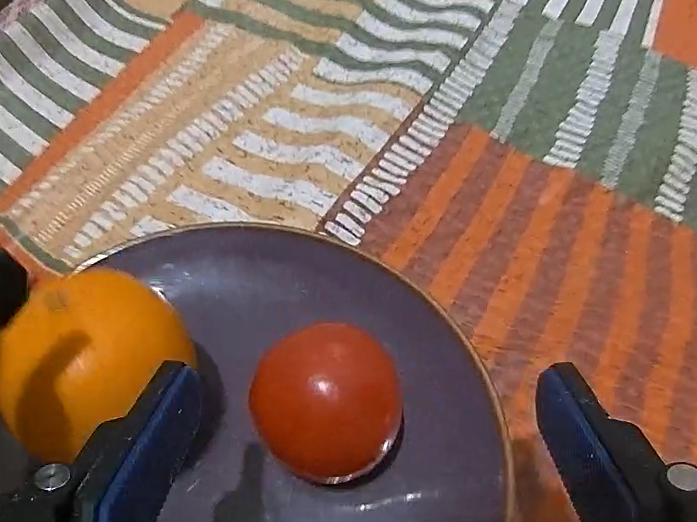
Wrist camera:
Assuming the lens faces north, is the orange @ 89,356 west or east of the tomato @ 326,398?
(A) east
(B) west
B
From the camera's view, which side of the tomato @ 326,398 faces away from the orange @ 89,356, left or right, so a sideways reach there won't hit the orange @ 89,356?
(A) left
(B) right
B
